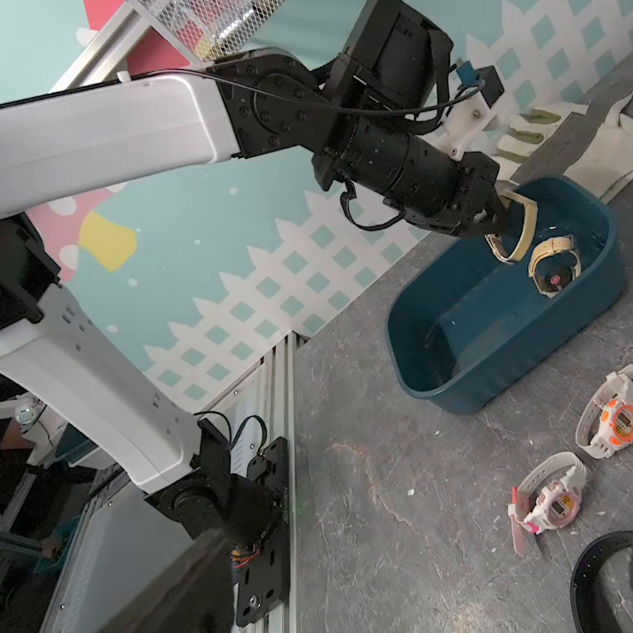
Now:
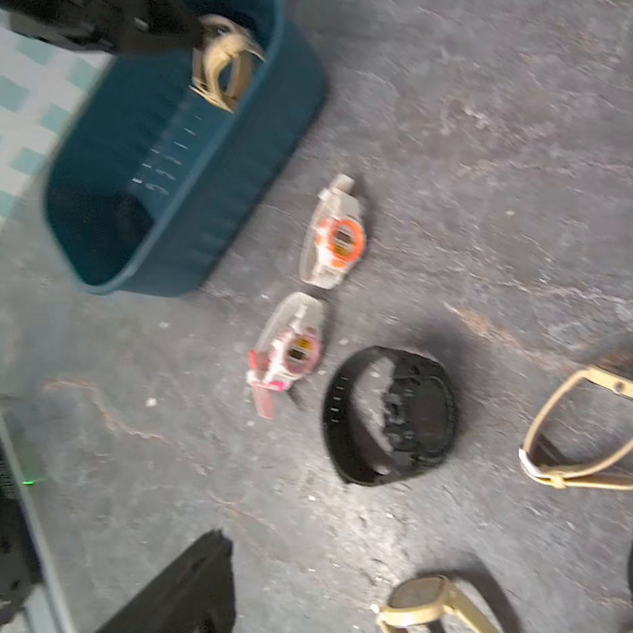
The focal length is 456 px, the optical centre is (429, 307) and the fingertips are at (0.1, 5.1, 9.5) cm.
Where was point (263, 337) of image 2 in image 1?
[527, 479]
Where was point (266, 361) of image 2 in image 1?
[530, 503]
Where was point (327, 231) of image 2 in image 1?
[612, 410]
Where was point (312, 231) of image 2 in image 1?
[593, 404]
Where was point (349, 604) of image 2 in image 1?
out of view
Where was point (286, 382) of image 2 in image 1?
[540, 528]
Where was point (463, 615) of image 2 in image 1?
out of view
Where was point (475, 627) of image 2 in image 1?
out of view
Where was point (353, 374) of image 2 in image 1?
[610, 550]
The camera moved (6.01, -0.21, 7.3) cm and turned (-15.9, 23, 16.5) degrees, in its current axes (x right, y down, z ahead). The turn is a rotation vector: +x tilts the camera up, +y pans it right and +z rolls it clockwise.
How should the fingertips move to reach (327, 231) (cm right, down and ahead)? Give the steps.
In image 1: (612, 410)
Lens distortion: small
Without the rotation = (612, 410) rotated by (15.9, -23, -16.5) degrees = (422, 253)
Shift in x = 422 - 327 = 95 px
Pixels from centre = 422 - 429 = -7 px
Depth = (focal length * move right - pixels from centre * move ahead) / shift = (456 * 6.01 - (-7) * 7.3) / 95 = (2740.56 - (-51.1)) / 95 = 2791.66 / 95 = 29.4 cm
Right of the camera ≈ -6.6 cm
Down from the camera ≈ -4.6 cm
Offset = (right, down, depth) - fingertips = (-6.6, -4.6, 29.4) - (0.1, 5.1, 9.5) = (-6.7, -9.7, 19.9) cm
Between the fingers? no
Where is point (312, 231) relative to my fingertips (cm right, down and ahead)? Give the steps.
In image 1: (593, 404)
Lens distortion: small
Without the rotation = (593, 404) rotated by (15.9, -23, -16.5) degrees = (405, 253)
Shift in x = 405 - 312 = 93 px
Pixels from centre = 405 - 429 = -24 px
Depth = (focal length * move right - pixels from centre * move ahead) / shift = (456 * 6.01 - (-24) * 7.3) / 93 = (2740.56 - (-175.2)) / 93 = 2915.76 / 93 = 31.4 cm
Right of the camera ≈ -8.1 cm
Down from the camera ≈ -4.9 cm
Offset = (right, down, depth) - fingertips = (-8.1, -4.9, 31.4) - (0.1, 5.1, 9.5) = (-8.2, -10.0, 21.9) cm
Between the fingers? no
